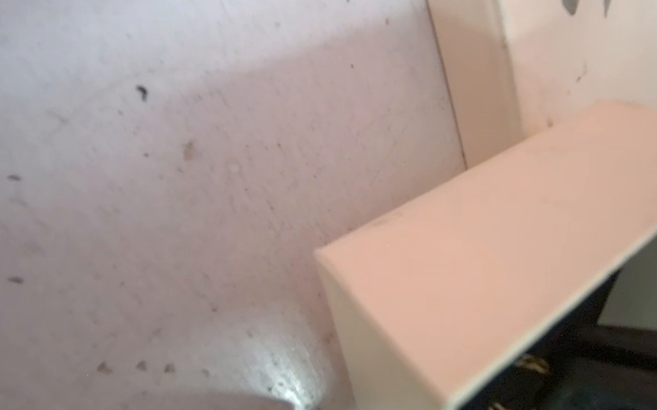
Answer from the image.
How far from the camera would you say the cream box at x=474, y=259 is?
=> 63 millimetres.
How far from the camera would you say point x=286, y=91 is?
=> 91 millimetres.
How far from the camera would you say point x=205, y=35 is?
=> 83 millimetres.
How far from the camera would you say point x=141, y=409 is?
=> 82 millimetres.
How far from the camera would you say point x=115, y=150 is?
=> 78 millimetres.
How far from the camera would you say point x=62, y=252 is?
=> 75 millimetres.
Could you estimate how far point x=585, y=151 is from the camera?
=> 82 millimetres.
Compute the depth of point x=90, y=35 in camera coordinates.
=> 75 millimetres.
